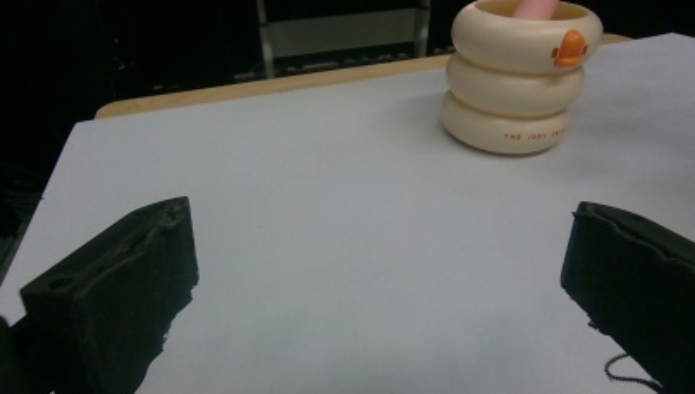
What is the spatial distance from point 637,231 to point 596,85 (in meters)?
0.42

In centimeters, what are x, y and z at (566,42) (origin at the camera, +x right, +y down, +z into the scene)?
(13.9, -9.8, 23.7)

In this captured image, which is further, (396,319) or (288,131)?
(288,131)

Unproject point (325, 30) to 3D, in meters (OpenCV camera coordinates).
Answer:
(-0.097, -0.752, 1.677)

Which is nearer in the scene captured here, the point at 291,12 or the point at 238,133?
the point at 238,133

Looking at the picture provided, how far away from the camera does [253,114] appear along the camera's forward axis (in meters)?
0.36

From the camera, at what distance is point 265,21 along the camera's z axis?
1547 mm

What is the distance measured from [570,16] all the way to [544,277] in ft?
0.66

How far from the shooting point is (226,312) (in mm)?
182

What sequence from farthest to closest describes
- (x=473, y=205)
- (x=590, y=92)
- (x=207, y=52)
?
1. (x=207, y=52)
2. (x=590, y=92)
3. (x=473, y=205)

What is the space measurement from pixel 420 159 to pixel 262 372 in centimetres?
19.5

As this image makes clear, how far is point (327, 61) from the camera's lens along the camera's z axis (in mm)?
1770

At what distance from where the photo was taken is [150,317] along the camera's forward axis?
6.9 centimetres

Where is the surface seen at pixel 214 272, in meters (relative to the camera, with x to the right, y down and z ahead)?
(-0.073, 0.042, 0.203)

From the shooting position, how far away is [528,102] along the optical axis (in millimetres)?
262

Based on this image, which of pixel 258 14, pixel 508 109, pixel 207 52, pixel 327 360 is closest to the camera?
pixel 327 360

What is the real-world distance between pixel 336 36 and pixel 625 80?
147.2cm

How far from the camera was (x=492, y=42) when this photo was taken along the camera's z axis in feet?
0.82

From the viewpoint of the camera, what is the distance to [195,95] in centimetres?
44.7

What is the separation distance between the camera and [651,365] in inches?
2.67

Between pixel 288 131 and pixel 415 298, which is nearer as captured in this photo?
pixel 415 298

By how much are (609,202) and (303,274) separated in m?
0.21

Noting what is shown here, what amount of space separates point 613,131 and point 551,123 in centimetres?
9.7
